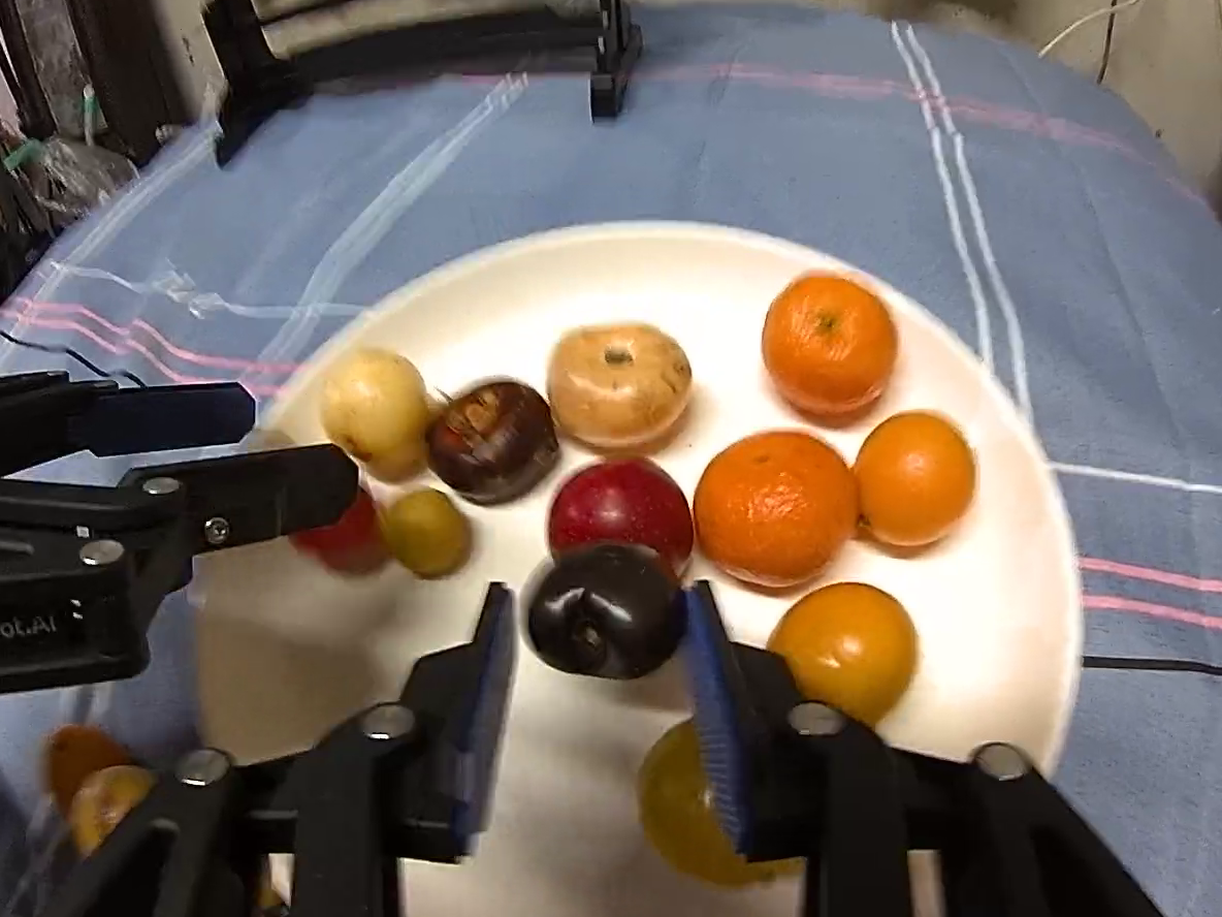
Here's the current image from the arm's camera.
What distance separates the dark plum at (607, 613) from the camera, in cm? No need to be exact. approx. 11 centimeters
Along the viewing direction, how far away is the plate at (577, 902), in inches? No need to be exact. approx. 5 inches
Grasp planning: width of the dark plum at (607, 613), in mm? approx. 30 millimeters
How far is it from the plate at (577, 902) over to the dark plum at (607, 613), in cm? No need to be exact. approx. 8 centimeters
